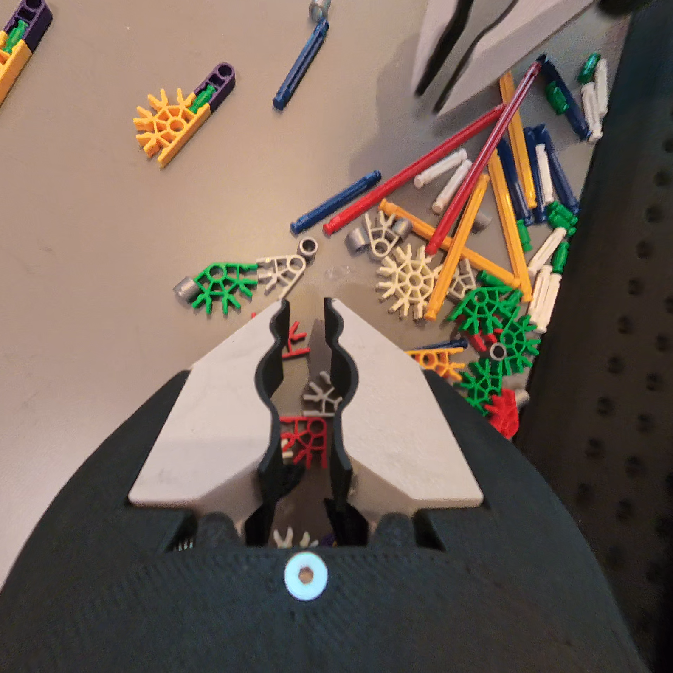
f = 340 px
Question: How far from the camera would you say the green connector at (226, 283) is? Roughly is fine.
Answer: 16 cm

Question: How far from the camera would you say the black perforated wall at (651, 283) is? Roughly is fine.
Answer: 19 cm

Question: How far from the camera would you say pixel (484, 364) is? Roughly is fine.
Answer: 18 cm

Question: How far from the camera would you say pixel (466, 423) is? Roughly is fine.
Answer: 8 cm

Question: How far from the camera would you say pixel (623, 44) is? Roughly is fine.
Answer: 23 cm

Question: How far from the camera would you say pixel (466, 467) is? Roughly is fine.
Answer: 7 cm

